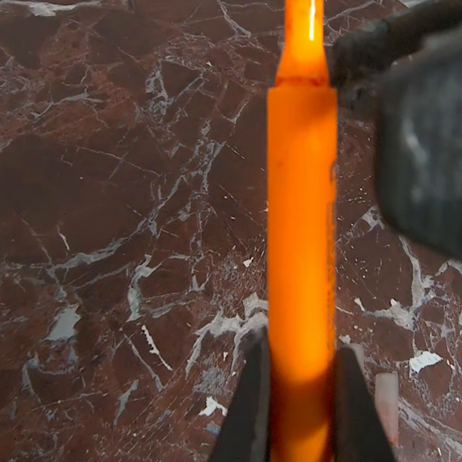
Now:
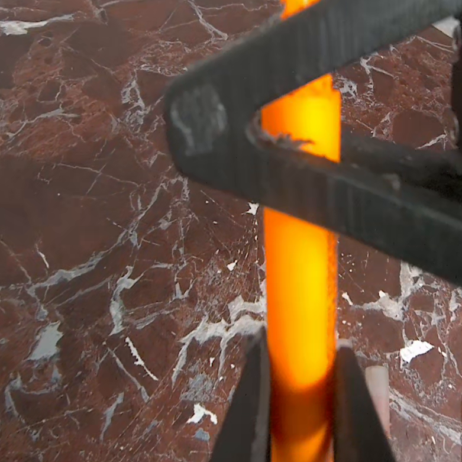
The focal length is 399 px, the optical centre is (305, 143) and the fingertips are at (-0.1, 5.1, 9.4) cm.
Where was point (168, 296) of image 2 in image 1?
[184, 288]
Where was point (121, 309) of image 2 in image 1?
[138, 297]
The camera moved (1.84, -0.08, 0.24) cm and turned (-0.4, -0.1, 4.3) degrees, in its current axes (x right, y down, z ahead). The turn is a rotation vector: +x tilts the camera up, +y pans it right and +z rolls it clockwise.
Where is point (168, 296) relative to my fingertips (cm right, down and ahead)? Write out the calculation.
In image 1: (184, 288)
Lens distortion: small
With the camera's turn undone = (184, 288) rotated by (0.4, 0.1, -4.3) degrees = (196, 293)
Shift in x = 196 - 168 = 28 px
Pixels from centre = 196 - 305 = -109 px
Depth = (focal length * move right - pixels from centre * move ahead) / shift = (399 * 1.84 - (-109) * 0.24) / 28 = (734.16 - (-26.16)) / 28 = 760.32 / 28 = 27.2 cm
Right of the camera ~ -9.3 cm
Down from the camera ~ 9.7 cm
Offset = (right, down, depth) - fingertips = (-9.3, 9.7, 27.2) - (-0.1, 5.1, 9.4) = (-9.2, 4.6, 17.8) cm
Is that point where the fingertips would close? no
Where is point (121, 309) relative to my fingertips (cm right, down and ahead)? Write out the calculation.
In image 1: (138, 297)
Lens distortion: small
With the camera's turn undone = (138, 297) rotated by (0.4, 0.1, -4.3) degrees = (151, 306)
Shift in x = 151 - 121 = 30 px
Pixels from centre = 151 - 305 = -154 px
Depth = (focal length * move right - pixels from centre * move ahead) / shift = (399 * 1.84 - (-154) * 0.24) / 30 = (734.16 - (-36.96)) / 30 = 771.12 / 30 = 25.7 cm
Right of the camera ~ -11.9 cm
Down from the camera ~ 10.0 cm
Offset = (right, down, depth) - fingertips = (-11.9, 10.0, 25.7) - (-0.1, 5.1, 9.4) = (-11.8, 4.9, 16.3) cm
Is that point where the fingertips would close? no
